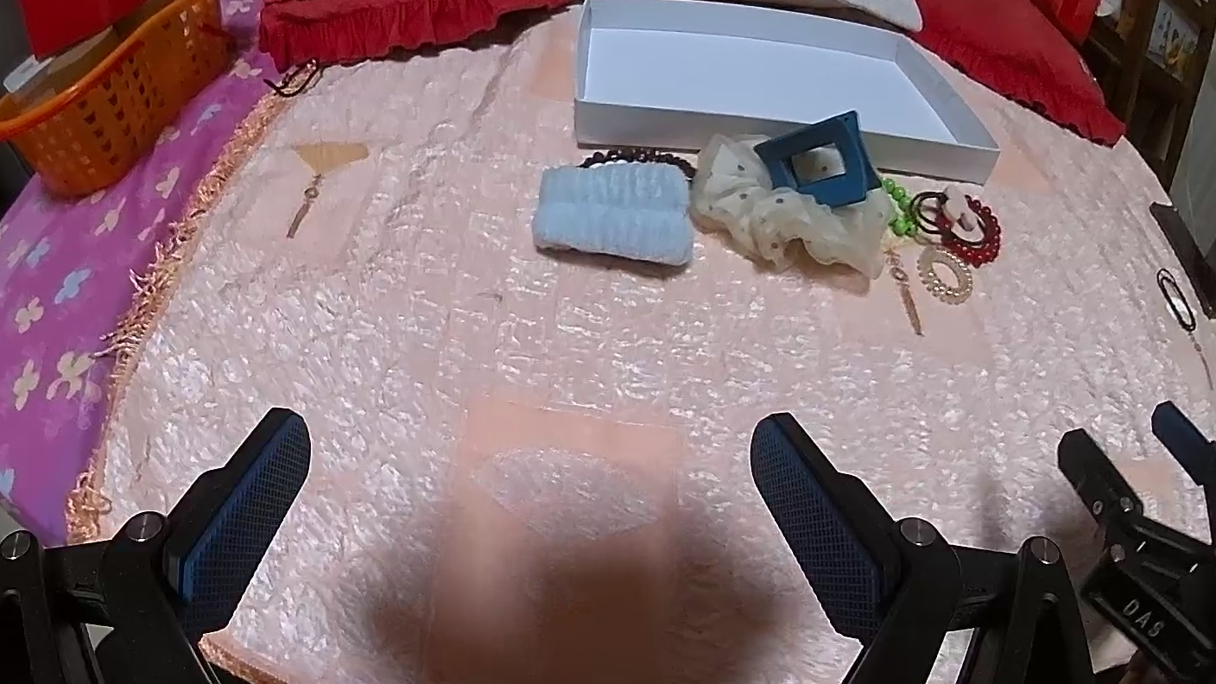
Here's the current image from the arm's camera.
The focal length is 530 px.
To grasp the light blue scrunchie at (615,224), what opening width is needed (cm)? roughly 5.0 centimeters
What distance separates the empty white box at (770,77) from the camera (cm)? roughly 39.8 centimeters
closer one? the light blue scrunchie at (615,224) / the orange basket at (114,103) the light blue scrunchie
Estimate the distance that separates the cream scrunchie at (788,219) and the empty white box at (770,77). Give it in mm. roughly 220 millimeters
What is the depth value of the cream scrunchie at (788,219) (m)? roughly 0.246 meters
